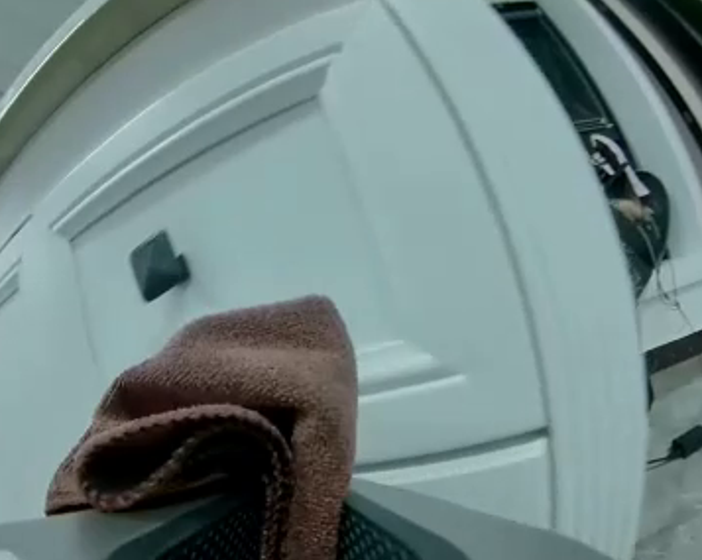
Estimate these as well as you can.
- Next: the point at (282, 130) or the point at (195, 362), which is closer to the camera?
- The point at (195, 362).
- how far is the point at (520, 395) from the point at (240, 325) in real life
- Roughly 11.2cm.
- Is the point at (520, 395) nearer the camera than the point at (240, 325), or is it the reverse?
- The point at (240, 325).
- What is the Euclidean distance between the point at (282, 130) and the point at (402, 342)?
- Roughly 11.6cm.
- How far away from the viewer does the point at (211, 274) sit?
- Roughly 14.2cm.
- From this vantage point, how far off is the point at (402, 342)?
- Roughly 12.3cm.
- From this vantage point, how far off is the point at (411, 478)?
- Roughly 11.2cm.
